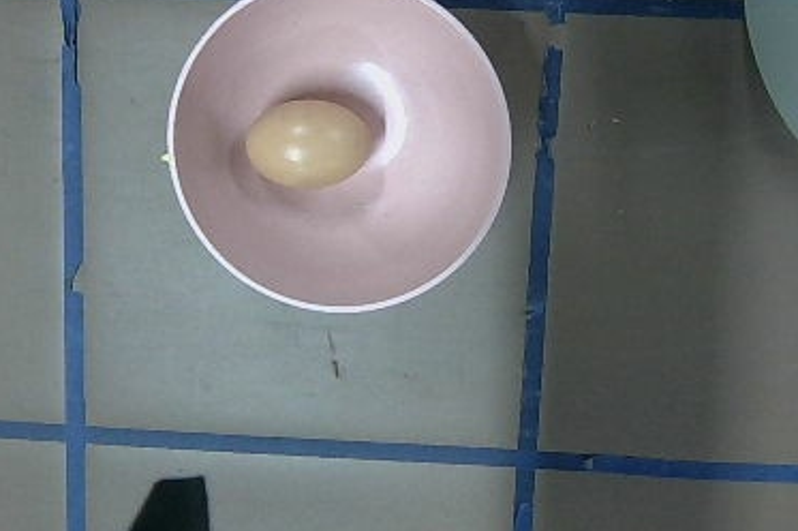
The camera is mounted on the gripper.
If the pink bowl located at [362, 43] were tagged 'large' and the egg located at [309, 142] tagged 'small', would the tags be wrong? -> no
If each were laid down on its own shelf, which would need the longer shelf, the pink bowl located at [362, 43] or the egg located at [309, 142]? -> the pink bowl
